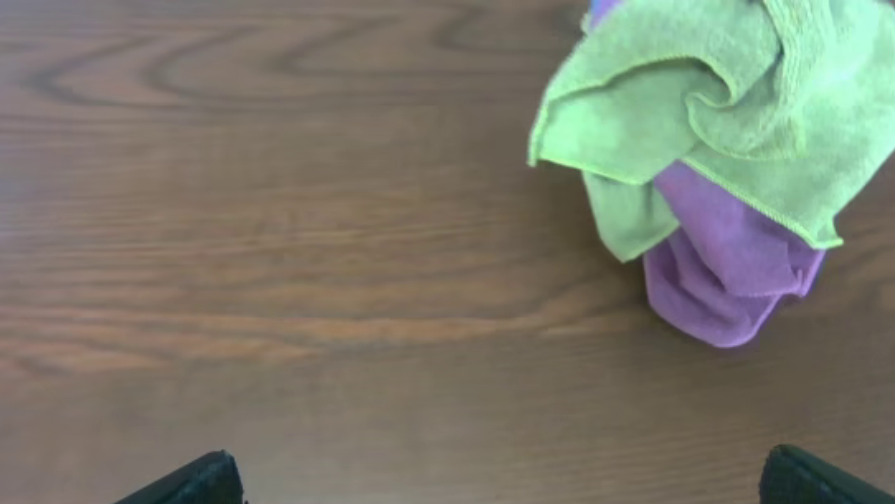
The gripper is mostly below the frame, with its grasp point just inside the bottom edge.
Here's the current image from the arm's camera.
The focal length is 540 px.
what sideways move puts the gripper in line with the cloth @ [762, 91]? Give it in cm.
right: 14.2 cm
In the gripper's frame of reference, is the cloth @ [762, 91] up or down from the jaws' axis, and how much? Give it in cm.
up: 5.2 cm
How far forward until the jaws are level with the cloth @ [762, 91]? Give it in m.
0.229 m
